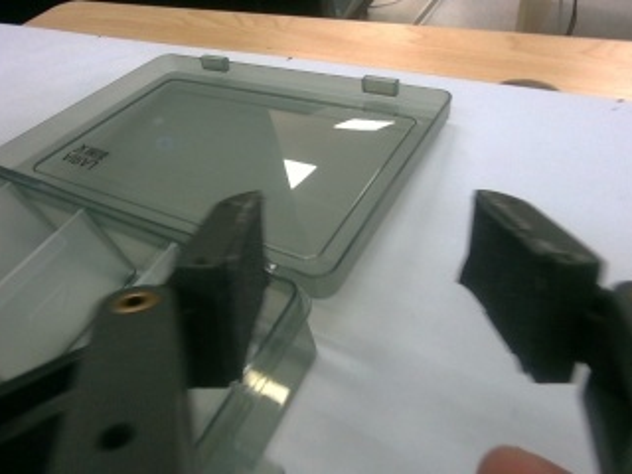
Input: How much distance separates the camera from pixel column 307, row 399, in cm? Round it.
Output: 15 centimeters
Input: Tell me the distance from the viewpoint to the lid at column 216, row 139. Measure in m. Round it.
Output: 0.25 meters
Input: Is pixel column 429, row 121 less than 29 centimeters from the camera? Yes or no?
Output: yes
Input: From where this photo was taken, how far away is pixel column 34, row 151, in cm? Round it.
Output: 28 centimeters
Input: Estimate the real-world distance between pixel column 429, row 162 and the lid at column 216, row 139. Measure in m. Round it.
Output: 0.12 meters
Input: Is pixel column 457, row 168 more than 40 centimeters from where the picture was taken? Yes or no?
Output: no
